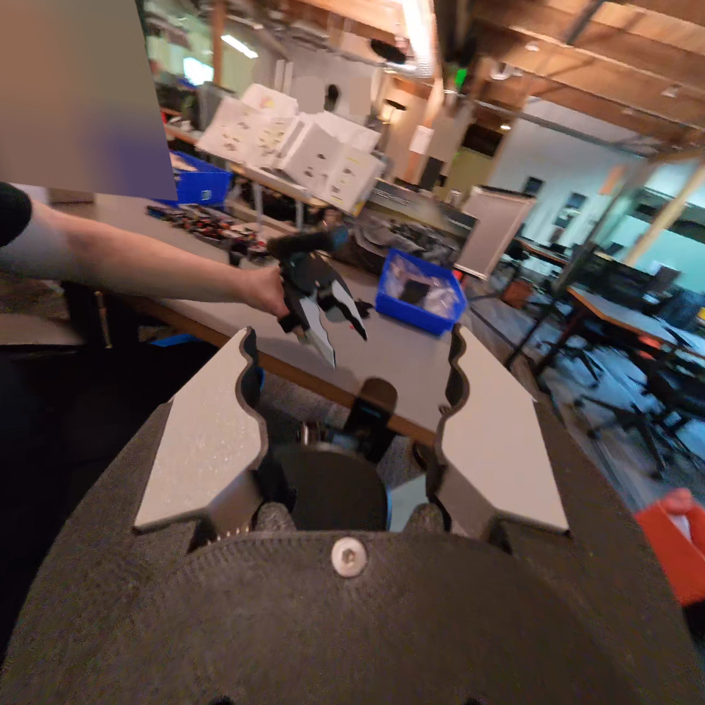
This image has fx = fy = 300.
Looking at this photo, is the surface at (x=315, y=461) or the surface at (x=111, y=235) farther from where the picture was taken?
The surface at (x=111, y=235).
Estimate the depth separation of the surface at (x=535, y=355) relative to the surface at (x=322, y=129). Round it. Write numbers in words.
Two hundred fourteen centimetres.
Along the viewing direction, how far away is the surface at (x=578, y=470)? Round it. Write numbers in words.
Seven centimetres.
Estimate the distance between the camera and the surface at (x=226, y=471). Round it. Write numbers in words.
Seven centimetres.
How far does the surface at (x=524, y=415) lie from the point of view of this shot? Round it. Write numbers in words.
Eight centimetres.
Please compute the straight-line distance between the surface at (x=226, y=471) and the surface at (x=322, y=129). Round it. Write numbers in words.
One hundred three centimetres.
